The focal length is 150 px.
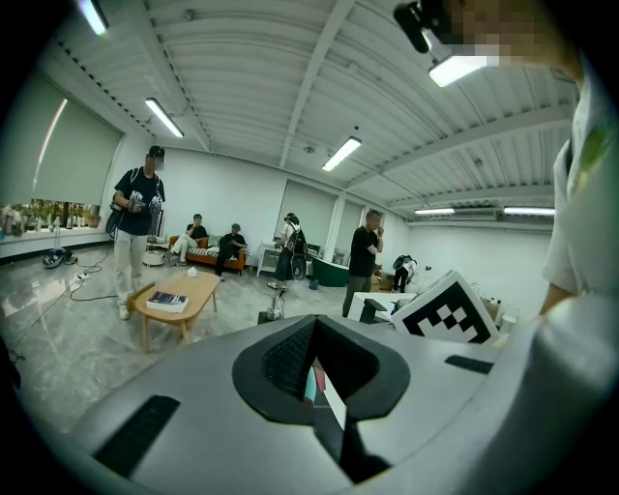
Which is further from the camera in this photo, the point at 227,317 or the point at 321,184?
the point at 321,184

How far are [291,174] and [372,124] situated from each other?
2374 mm

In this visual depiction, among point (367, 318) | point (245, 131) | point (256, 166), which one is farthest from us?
point (256, 166)

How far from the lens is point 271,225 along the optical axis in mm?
3472

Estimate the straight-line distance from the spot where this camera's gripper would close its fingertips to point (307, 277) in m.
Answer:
3.827

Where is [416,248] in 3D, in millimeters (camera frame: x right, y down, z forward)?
(3695, 114, 4547)

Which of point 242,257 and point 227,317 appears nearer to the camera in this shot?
point 227,317

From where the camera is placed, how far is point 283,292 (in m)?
2.561

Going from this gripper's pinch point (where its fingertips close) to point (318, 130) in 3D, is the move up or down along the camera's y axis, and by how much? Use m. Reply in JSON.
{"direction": "up", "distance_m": 1.916}

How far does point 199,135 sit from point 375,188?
167.88 inches

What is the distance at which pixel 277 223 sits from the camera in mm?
3564

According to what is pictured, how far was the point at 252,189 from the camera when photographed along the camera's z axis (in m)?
3.259

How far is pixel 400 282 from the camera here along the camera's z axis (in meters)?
3.926

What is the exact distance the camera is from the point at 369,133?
1.792 meters

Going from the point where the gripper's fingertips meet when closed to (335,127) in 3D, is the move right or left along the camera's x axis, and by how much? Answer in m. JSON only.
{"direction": "right", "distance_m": 0.340}

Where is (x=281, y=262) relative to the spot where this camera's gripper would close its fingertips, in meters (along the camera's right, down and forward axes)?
(-0.495, 0.217, 2.205)

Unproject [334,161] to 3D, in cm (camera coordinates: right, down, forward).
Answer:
(38.4, -147.0, 233.6)

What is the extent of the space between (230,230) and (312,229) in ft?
6.867

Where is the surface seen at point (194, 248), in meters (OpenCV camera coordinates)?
(-2.420, 0.066, 2.544)

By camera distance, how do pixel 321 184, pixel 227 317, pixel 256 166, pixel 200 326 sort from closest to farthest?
pixel 200 326
pixel 227 317
pixel 256 166
pixel 321 184

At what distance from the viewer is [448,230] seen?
11.683 ft

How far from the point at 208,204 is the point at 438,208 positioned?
221.84 inches

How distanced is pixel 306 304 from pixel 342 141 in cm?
282.8

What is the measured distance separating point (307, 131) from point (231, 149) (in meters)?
1.994

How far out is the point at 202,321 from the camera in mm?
1216

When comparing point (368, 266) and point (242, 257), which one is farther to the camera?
point (242, 257)

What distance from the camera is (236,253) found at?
278.8 centimetres
